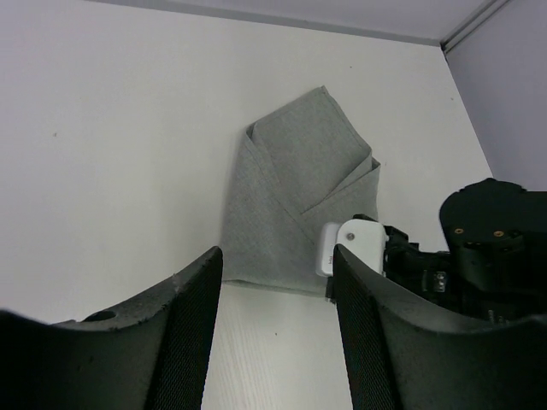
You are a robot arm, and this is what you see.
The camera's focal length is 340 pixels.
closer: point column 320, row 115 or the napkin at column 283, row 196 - the napkin at column 283, row 196
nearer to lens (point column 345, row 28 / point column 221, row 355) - point column 221, row 355
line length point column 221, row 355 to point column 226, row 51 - 43.8 centimetres
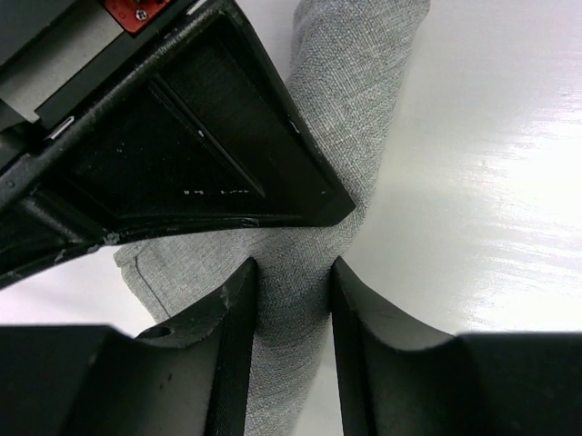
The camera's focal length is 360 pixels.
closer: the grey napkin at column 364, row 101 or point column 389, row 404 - point column 389, row 404
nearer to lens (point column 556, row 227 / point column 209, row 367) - point column 209, row 367
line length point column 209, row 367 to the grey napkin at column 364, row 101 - 10.0 centimetres
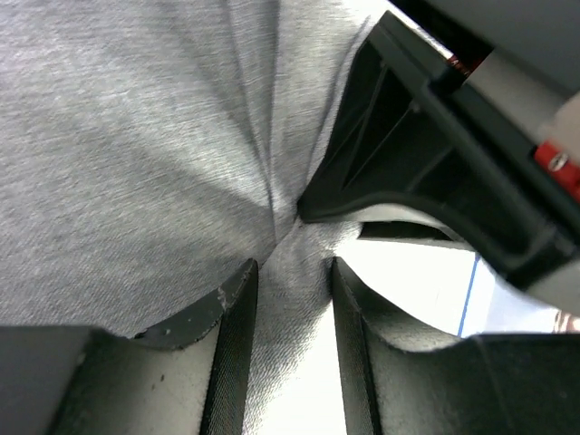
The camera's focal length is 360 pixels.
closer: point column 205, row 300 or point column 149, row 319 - point column 205, row 300
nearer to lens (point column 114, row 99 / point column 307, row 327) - point column 114, row 99
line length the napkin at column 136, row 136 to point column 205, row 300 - 5.8 centimetres
